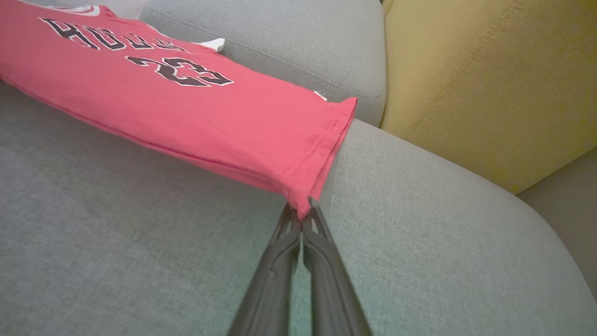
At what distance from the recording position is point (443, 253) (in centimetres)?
20.6

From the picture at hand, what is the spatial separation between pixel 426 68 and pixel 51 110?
51.1 centimetres

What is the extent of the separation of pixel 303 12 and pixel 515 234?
0.603 metres

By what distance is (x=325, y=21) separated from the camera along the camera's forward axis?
0.566 meters

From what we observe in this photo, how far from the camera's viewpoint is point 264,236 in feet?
0.528

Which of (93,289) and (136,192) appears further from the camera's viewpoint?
(136,192)

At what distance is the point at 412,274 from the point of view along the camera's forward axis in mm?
181

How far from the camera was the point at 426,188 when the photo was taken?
0.855 ft

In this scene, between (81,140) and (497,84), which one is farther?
(497,84)

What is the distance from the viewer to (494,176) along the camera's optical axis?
43.3cm

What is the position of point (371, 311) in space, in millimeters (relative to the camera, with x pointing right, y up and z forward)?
(49, -84, 154)

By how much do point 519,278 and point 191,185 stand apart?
1.051ft

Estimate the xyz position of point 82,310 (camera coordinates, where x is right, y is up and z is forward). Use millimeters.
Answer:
(-110, -63, 112)

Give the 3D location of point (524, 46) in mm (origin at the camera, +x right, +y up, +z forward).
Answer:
(301, 187, 289)

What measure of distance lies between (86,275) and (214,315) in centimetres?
7.2

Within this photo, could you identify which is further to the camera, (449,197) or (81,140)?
(449,197)

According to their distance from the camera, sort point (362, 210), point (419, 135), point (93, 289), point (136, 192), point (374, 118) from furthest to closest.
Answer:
point (374, 118) > point (419, 135) > point (362, 210) > point (136, 192) > point (93, 289)

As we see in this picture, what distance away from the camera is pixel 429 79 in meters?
0.395

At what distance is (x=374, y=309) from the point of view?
0.510ft

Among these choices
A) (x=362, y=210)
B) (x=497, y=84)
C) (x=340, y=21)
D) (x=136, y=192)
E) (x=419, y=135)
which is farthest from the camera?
(x=340, y=21)

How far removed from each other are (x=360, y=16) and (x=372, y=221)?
0.798m

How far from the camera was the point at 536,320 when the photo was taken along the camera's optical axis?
196 millimetres

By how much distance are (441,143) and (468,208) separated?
7.71 inches
